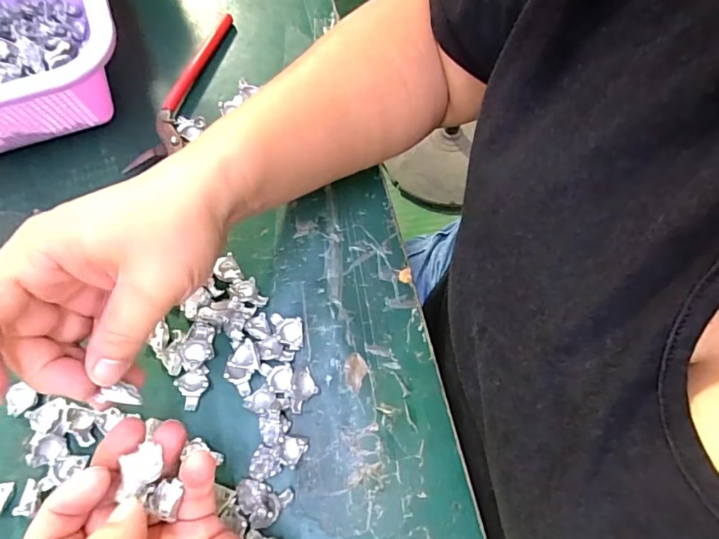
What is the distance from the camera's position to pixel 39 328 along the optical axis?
7.96 inches

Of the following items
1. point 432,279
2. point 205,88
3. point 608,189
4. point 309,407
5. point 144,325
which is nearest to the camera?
point 608,189

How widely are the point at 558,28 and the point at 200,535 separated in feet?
0.89

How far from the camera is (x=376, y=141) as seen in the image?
281 mm

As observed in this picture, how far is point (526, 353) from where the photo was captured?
19.4 centimetres

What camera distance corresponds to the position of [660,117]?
16.4cm

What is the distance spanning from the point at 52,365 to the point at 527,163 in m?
0.23

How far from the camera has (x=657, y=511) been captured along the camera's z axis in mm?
151

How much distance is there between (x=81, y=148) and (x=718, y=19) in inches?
13.65

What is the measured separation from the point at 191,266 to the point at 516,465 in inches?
6.46

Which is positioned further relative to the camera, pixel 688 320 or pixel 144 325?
pixel 144 325

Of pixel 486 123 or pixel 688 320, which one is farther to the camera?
pixel 486 123

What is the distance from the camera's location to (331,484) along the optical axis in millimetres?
256

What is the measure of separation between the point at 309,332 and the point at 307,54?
6.42 inches

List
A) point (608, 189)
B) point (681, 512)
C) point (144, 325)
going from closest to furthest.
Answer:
1. point (681, 512)
2. point (608, 189)
3. point (144, 325)

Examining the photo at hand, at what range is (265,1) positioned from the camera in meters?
0.37

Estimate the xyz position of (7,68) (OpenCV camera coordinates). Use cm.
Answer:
(-22.4, -12.8, 29.7)

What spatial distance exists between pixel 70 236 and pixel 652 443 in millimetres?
227

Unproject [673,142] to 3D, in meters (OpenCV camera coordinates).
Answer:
(0.109, -0.044, 0.163)

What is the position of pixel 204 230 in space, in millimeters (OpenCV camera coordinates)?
(-68, -17, 205)

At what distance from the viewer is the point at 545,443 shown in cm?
18.9

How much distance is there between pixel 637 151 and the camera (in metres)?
0.17
